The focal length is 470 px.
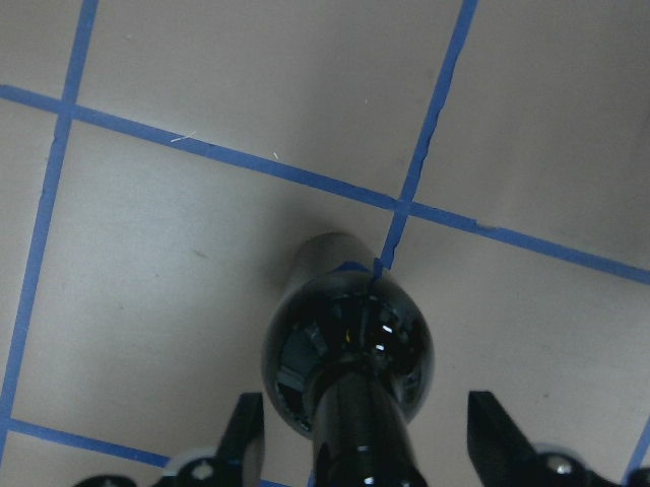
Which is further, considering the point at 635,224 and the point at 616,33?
the point at 635,224

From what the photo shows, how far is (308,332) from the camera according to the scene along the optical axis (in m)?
0.178

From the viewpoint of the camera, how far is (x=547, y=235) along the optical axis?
34.3 cm

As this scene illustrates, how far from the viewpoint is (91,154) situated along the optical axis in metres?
0.325

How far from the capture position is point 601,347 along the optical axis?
359 millimetres

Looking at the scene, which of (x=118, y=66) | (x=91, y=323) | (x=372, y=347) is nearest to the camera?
(x=372, y=347)

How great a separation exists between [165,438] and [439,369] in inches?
8.52

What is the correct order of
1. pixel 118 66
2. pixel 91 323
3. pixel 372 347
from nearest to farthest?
1. pixel 372 347
2. pixel 118 66
3. pixel 91 323

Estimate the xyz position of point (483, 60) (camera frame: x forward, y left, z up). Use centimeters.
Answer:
(32.2, -10.6, 12.5)

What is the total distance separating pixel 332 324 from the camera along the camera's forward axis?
17.6cm

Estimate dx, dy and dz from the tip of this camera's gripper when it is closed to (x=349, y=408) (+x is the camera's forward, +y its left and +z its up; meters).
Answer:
(-0.028, 0.006, 0.012)

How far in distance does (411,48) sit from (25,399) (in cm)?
38.0

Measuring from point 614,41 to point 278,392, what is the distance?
0.325m

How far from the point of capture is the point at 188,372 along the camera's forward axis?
352mm

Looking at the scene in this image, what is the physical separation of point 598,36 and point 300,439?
36.4cm

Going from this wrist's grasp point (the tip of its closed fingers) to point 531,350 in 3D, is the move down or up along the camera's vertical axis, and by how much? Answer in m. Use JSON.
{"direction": "down", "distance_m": 0.024}

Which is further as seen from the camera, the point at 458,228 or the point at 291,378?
the point at 458,228

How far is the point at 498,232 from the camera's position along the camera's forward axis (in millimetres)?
342

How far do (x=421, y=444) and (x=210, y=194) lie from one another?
0.822 feet

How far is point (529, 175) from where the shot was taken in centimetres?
33.6

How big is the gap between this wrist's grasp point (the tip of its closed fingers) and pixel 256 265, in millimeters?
196

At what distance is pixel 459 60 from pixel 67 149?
10.89 inches

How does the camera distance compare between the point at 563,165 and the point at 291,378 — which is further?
the point at 563,165

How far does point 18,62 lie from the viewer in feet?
1.028

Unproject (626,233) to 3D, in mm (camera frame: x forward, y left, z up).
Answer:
(345, -218, 7)

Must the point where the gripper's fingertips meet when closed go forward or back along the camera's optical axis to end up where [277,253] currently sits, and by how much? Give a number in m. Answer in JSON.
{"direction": "forward", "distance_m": 0.179}

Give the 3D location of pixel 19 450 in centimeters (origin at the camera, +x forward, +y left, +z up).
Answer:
(35.8, 23.8, -16.0)
